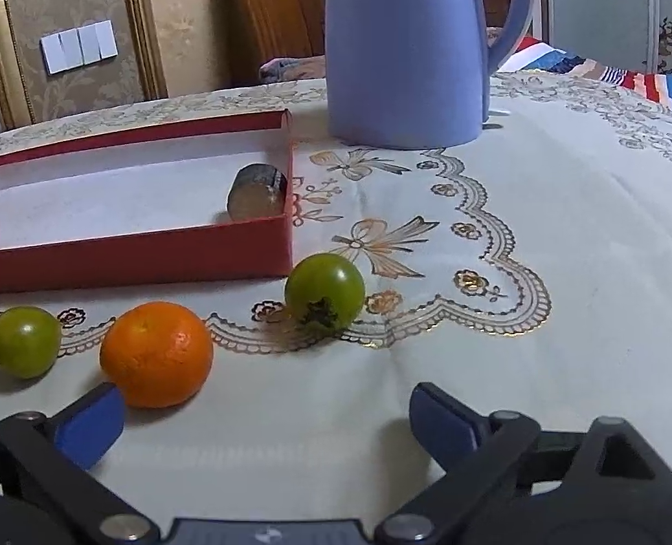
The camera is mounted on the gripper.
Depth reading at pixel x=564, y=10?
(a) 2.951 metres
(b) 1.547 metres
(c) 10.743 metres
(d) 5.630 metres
a
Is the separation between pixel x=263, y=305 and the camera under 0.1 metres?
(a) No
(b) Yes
a
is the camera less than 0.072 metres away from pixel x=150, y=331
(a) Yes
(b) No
b
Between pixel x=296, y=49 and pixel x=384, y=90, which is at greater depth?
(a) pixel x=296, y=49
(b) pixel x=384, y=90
a
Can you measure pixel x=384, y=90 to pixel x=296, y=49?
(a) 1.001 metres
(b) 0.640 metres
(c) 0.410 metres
a
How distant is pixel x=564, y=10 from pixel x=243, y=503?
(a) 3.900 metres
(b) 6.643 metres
a
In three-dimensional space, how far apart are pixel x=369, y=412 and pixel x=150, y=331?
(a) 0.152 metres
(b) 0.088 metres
b
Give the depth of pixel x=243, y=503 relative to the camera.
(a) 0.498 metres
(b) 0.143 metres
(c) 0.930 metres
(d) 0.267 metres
b
